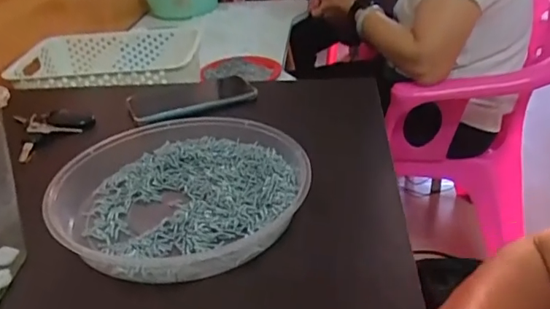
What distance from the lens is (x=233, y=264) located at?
40.7 centimetres

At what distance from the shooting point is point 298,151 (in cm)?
50.7

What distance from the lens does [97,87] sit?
81.2 centimetres

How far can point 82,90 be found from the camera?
80.9 centimetres

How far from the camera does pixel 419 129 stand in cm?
106.8

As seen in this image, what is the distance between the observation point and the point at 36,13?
148.3 cm

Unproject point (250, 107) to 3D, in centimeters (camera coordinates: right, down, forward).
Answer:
(-3.4, -6.5, 70.7)

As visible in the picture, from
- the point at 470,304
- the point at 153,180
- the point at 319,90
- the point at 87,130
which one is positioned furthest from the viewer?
the point at 319,90

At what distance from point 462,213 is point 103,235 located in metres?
1.47

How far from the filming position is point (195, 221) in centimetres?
45.2

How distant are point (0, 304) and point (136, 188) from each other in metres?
0.16

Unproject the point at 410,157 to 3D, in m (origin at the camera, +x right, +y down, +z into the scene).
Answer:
(0.300, 0.006, 1.138)

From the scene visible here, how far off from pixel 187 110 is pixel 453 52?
69.3 centimetres

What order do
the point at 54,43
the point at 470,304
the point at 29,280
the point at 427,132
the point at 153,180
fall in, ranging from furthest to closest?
the point at 427,132
the point at 54,43
the point at 153,180
the point at 29,280
the point at 470,304

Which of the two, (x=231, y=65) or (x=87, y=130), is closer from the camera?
(x=87, y=130)

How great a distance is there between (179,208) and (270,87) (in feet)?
0.99

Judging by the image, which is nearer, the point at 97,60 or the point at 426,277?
the point at 426,277

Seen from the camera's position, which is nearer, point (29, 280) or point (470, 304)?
point (470, 304)

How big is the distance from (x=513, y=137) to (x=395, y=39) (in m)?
0.42

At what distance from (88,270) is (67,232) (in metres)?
0.04

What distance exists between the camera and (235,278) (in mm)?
402

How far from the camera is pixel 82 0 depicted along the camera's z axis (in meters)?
1.41

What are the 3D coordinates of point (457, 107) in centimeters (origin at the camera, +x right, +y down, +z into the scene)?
(36.3, -9.3, 102.1)
